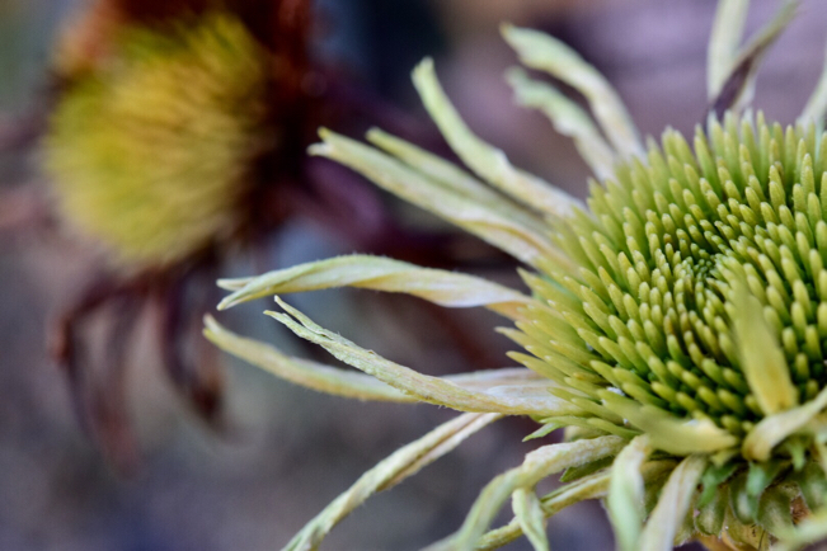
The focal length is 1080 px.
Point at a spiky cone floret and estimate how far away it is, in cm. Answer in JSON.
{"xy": [163, 139], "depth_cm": 12.2}
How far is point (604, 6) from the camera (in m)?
0.165
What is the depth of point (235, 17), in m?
0.116
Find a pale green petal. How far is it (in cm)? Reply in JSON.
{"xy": [360, 380], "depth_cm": 7.8}
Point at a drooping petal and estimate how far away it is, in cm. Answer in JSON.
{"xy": [381, 279], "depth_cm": 7.9}
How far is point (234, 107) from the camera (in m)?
0.119
